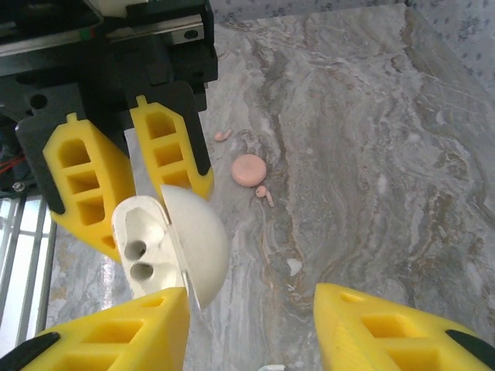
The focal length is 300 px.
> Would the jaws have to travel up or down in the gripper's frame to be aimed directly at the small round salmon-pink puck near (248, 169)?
down
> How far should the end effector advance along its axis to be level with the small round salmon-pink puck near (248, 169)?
12.7 inches
